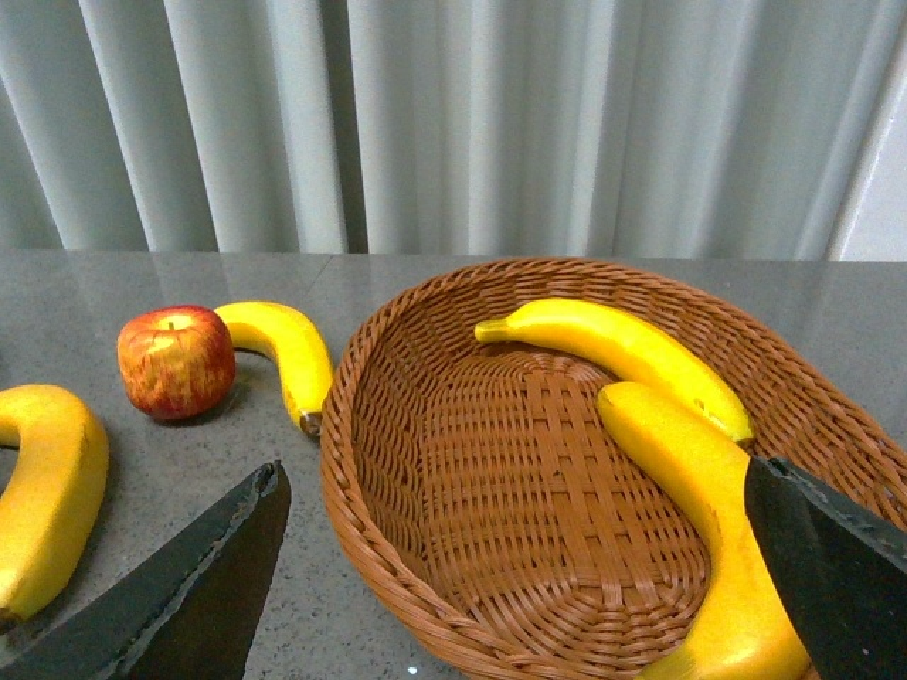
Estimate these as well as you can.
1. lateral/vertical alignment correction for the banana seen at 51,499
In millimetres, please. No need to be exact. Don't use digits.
Left by one hundred ninety-eight millimetres; down by one hundred twenty-four millimetres.
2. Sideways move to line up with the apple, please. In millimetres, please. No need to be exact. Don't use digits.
Left by one hundred seventy-seven millimetres.
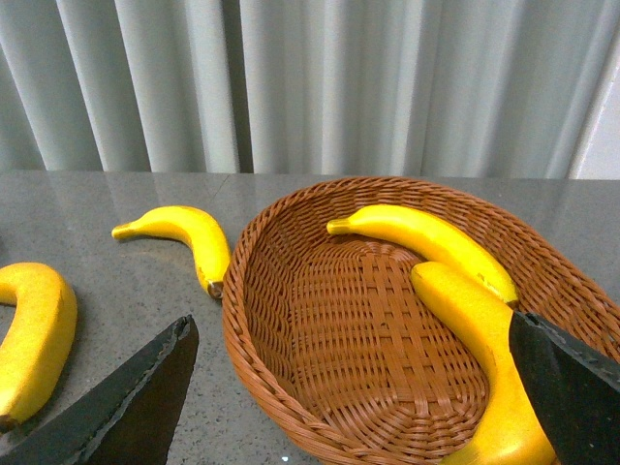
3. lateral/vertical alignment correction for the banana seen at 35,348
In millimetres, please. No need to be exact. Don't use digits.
Left by one hundred ninety-four millimetres; down by one hundred twenty-four millimetres.
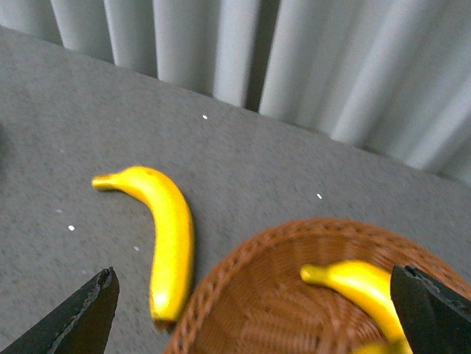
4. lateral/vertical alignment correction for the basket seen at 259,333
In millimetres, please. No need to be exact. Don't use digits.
Right by twenty-eight millimetres; down by one hundred seventy-four millimetres.
